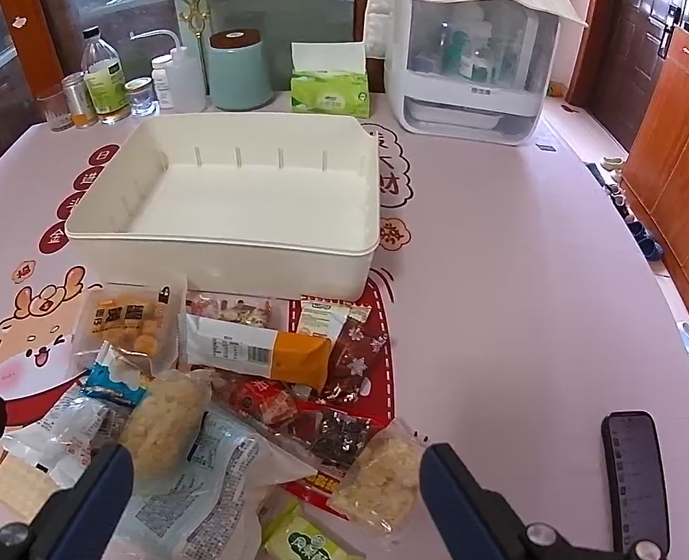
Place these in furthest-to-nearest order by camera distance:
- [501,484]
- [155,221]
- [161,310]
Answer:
[155,221] > [161,310] > [501,484]

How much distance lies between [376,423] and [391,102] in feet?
1.809

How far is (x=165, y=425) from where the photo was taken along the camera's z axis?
0.889ft

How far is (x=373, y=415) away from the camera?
346 mm

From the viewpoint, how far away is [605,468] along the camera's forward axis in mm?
322

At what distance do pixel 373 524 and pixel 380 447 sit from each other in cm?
6.1

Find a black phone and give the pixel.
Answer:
[638, 479]

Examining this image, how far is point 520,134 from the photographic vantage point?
0.656 metres

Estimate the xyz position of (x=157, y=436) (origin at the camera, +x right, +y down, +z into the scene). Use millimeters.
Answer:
(-133, 112, 264)

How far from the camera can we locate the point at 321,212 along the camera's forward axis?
50.8 centimetres

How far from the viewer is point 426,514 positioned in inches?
11.51

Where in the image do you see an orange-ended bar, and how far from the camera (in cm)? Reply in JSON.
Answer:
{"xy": [258, 350], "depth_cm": 32.0}

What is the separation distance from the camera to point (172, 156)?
0.551 m

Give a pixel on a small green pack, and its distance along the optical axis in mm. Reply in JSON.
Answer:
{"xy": [312, 551], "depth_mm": 254}

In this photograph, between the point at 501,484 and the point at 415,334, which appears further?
the point at 415,334

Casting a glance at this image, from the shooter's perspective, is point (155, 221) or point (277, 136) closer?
point (155, 221)

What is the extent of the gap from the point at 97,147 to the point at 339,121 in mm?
435

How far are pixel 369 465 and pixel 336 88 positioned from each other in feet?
1.892

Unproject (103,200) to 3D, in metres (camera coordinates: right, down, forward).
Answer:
(-0.272, -0.100, 0.421)

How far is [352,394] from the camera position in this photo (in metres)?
0.349
